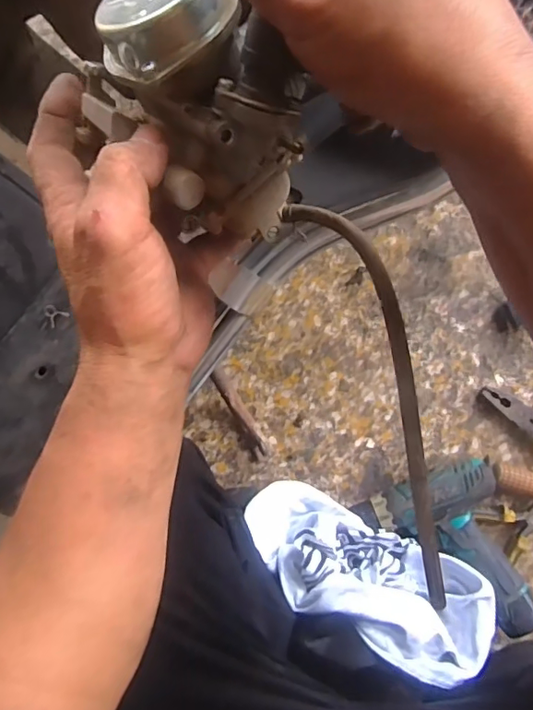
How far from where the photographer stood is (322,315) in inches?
26.96

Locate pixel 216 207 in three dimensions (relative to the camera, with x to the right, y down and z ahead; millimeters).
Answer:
(-24, -71, 252)

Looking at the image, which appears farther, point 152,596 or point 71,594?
point 152,596

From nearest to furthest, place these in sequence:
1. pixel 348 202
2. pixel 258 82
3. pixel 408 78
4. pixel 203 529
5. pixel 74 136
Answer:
pixel 408 78, pixel 258 82, pixel 74 136, pixel 203 529, pixel 348 202

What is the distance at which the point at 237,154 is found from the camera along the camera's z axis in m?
0.225

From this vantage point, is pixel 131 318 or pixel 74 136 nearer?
pixel 131 318

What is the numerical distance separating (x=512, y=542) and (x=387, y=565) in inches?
6.54

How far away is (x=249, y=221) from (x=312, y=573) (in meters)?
0.441

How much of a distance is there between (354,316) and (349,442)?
0.162 metres

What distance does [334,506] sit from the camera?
2.087ft

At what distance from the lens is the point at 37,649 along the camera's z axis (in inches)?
9.35

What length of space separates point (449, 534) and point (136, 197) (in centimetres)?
54.4

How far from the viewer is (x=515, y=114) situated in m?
0.163

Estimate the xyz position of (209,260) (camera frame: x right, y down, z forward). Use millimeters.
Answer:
(-33, -54, 301)

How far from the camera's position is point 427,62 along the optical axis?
16.4 cm

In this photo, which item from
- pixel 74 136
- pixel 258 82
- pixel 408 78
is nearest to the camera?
pixel 408 78

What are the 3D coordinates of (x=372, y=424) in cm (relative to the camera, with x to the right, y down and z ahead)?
(13.5, 8.9, 67.1)

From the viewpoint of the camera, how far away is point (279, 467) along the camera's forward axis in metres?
0.668

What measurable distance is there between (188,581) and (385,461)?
0.397m

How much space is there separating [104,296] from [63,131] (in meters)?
0.103

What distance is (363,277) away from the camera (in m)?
0.678

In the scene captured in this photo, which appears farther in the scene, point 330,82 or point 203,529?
point 203,529

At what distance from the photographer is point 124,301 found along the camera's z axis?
0.217m
